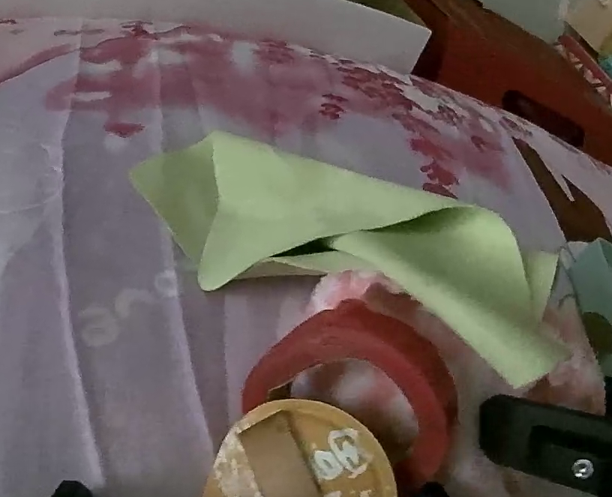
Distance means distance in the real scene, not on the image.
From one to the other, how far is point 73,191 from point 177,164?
0.151ft

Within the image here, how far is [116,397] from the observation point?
11.8 centimetres

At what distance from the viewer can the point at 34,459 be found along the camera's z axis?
0.10m

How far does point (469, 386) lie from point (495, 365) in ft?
0.14

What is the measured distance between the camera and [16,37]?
0.786 ft

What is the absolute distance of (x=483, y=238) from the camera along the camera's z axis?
11.5 cm

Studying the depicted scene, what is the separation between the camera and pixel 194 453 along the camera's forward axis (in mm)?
115

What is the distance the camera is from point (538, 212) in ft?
0.94

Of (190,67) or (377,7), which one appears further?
(377,7)

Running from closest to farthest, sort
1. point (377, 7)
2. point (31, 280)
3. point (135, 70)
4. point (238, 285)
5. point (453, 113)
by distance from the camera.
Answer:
point (31, 280), point (238, 285), point (135, 70), point (453, 113), point (377, 7)

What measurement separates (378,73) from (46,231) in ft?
0.89

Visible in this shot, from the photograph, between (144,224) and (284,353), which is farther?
(144,224)

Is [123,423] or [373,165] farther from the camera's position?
[373,165]

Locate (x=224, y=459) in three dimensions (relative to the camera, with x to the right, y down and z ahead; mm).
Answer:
(-20, 52, 105)

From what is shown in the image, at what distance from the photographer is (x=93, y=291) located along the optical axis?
0.14m

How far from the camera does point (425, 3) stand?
1.465 feet

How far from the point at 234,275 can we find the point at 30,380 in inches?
2.90

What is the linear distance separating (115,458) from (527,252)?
0.406 feet

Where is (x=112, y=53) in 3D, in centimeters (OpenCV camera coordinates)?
(-10.9, -12.5, 24.6)

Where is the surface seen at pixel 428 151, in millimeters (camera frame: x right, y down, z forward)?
(75, -62, 275)

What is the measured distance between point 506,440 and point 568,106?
519 mm

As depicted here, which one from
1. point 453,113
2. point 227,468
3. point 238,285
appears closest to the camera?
point 227,468

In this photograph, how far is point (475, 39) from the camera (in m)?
0.42
